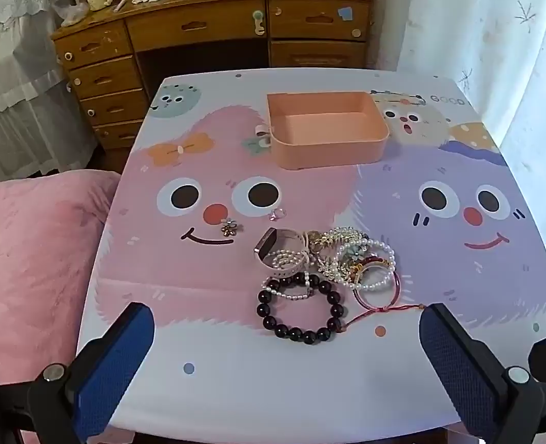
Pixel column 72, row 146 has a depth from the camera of 1.241 m.
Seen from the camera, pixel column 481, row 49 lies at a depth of 0.446 m.
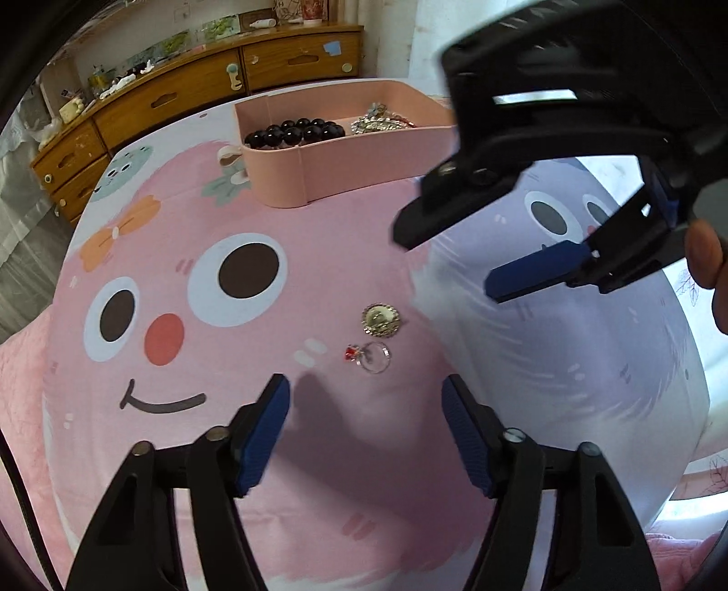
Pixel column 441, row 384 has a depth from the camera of 0.136 m.
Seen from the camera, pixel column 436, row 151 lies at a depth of 0.192 m.
